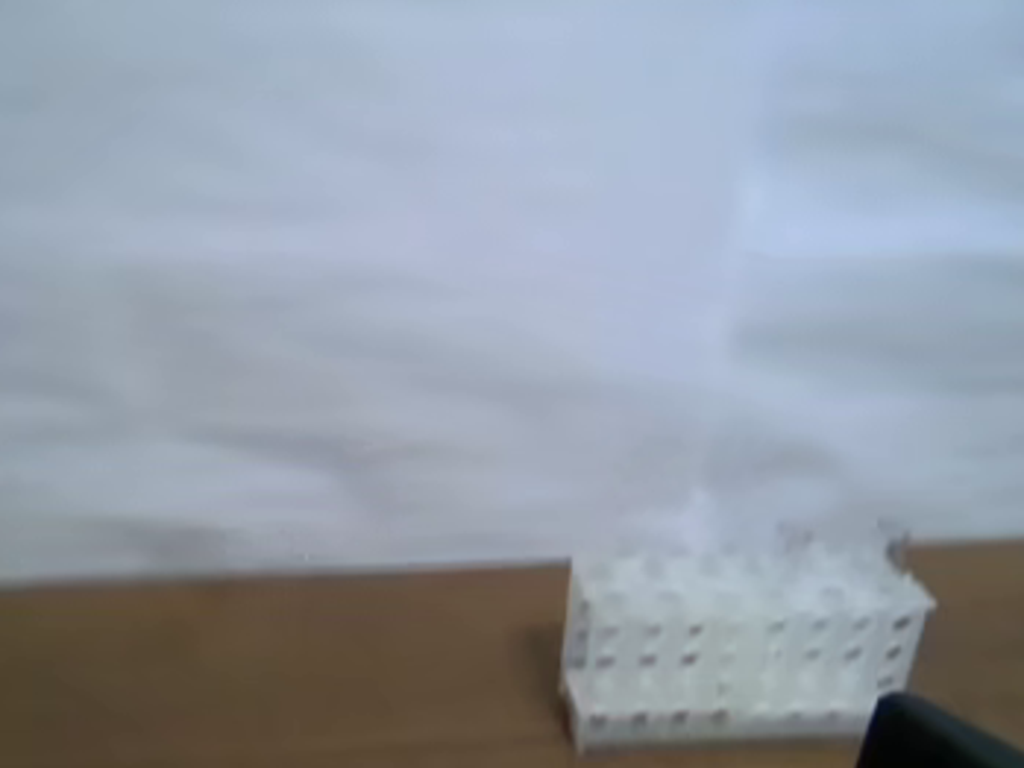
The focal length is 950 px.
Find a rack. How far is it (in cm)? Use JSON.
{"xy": [746, 646], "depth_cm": 49.2}
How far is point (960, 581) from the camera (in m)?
0.655
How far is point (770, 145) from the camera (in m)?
0.565
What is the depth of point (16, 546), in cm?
63.6
